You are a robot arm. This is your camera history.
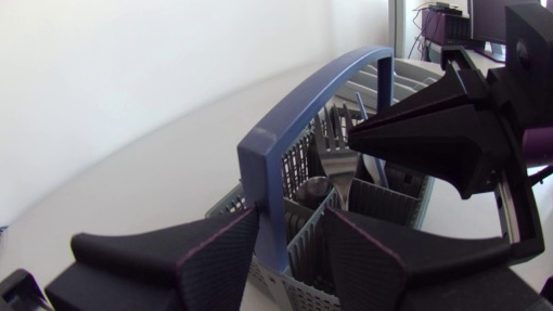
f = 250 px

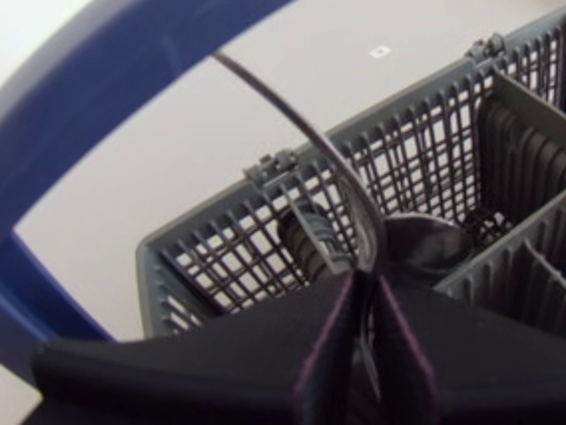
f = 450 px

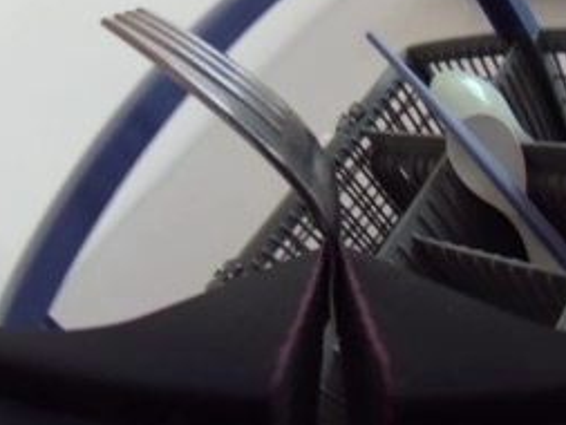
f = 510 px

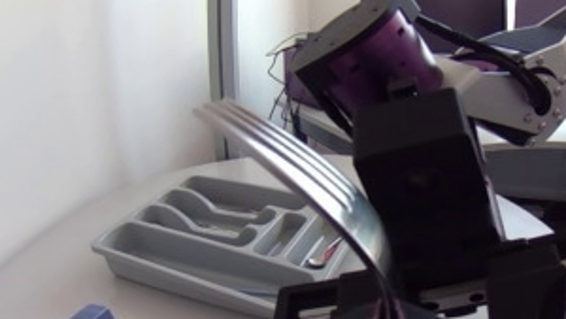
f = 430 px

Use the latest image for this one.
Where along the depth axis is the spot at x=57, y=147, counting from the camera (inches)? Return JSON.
{"estimate_in": 32.7}
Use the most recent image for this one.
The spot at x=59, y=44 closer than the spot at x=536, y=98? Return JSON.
{"estimate": false}
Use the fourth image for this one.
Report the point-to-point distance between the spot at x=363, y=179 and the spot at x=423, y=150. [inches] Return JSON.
{"estimate_in": 1.0}
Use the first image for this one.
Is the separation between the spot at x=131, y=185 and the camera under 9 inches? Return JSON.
{"estimate": false}
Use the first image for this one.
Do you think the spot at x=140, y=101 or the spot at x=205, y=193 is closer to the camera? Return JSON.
{"estimate": "spot at x=205, y=193"}
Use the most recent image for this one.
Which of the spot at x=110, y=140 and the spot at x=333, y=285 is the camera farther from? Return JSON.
{"estimate": "spot at x=110, y=140"}
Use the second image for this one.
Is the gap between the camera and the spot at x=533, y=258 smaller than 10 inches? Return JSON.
{"estimate": true}
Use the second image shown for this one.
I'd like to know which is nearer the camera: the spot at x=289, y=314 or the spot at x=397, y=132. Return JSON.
{"estimate": "spot at x=289, y=314"}
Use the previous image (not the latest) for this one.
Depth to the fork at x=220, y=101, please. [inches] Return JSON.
{"estimate_in": 3.5}
